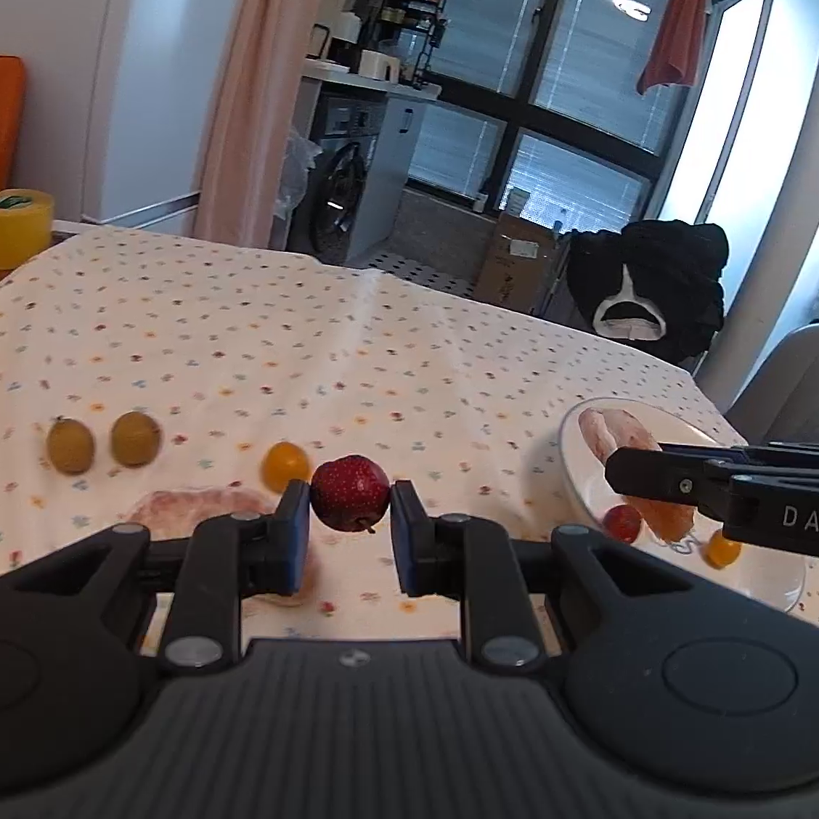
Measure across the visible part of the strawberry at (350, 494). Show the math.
Real size ≈ 2.3 cm
Edges: (350, 454), (350, 532)
Size in the image = 532 - 454 = 78 px
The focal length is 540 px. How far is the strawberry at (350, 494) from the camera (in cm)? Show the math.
Depth = focal length * real size / size in the image = 540 * 2.3 / 78 = 15.9 cm
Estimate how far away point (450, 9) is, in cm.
237.4
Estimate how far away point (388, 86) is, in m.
1.880
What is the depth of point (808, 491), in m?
0.104
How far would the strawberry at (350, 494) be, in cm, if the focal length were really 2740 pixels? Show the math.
Depth = focal length * real size / size in the image = 2740 * 2.3 / 78 = 80.8 cm
